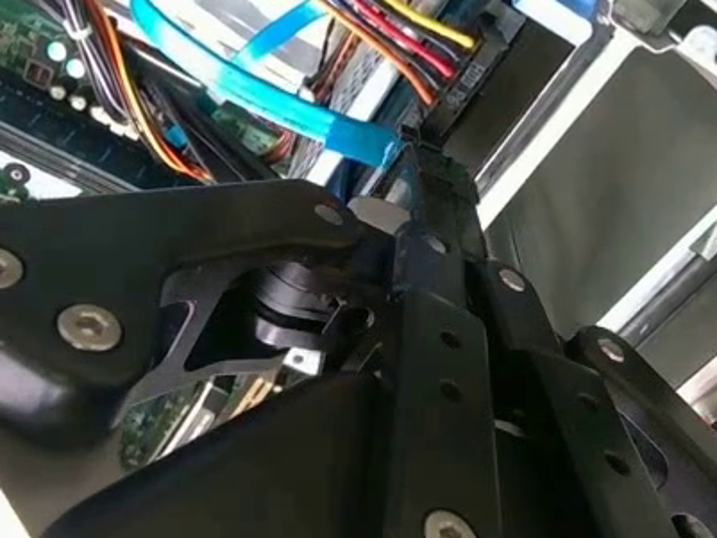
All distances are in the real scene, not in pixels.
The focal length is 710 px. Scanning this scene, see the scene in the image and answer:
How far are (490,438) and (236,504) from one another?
0.029 m

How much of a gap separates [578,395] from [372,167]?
8.8 cm

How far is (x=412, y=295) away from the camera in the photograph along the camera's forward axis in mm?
97

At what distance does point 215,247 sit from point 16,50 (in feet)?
0.837

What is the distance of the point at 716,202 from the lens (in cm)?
15.8

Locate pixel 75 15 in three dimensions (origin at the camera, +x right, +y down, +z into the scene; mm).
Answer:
(-92, -83, 228)

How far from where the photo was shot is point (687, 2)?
0.145m

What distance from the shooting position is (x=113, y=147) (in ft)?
0.998

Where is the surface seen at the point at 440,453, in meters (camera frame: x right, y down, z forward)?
(0.008, 0.019, 0.073)

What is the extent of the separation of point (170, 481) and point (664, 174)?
0.191m

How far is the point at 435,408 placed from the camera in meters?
0.079

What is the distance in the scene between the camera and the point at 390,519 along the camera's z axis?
0.064 metres

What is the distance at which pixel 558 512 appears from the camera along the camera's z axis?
82 mm

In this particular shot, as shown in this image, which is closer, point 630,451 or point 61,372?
point 61,372

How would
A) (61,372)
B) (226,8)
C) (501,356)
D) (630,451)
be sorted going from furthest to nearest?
(226,8)
(501,356)
(630,451)
(61,372)

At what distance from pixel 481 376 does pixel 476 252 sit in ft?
0.149

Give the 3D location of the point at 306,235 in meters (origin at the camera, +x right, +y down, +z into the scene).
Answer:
(-0.008, -0.005, 0.106)

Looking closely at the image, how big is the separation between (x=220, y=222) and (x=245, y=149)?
0.172 metres

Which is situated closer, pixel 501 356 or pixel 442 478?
pixel 442 478

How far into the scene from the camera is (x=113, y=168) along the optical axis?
0.300m

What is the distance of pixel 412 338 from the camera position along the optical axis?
88 mm

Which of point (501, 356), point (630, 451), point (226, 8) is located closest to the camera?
point (630, 451)

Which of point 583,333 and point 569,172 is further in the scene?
point 569,172
